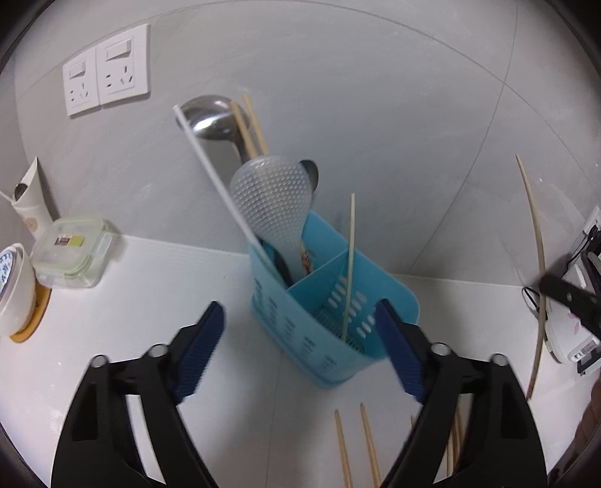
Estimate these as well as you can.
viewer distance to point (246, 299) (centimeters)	30.5
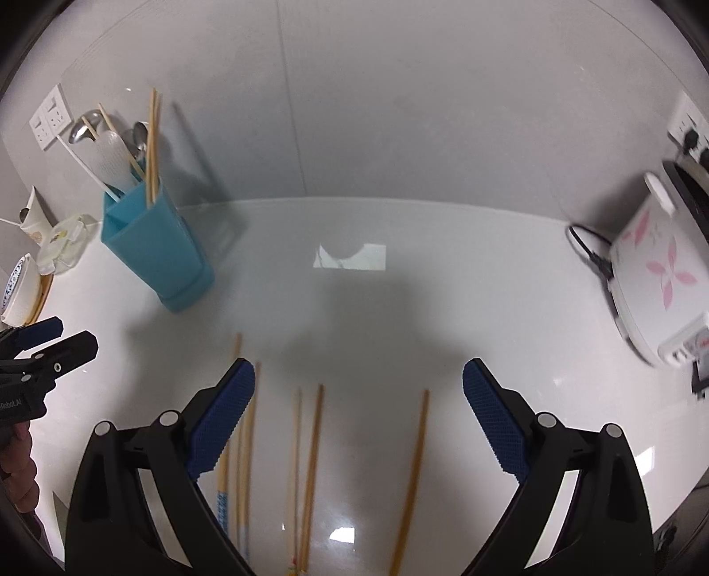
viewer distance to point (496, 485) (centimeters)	17.8
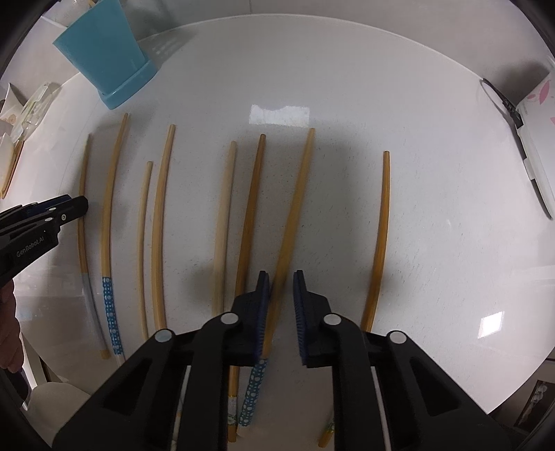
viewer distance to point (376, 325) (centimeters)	12.3
